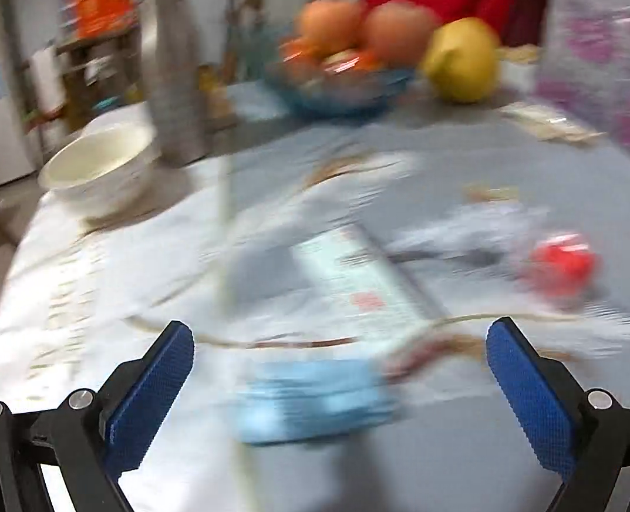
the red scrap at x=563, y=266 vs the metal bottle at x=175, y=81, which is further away Between the metal bottle at x=175, y=81 and the red scrap at x=563, y=266, the one that lies farther from the camera is the metal bottle.
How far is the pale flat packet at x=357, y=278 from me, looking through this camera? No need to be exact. In camera coordinates, the pale flat packet at x=357, y=278 has a depth of 22 centimeters.
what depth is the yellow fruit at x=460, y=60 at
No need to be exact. The range from the camera to the yellow fruit at x=460, y=60 is 42 centimeters.
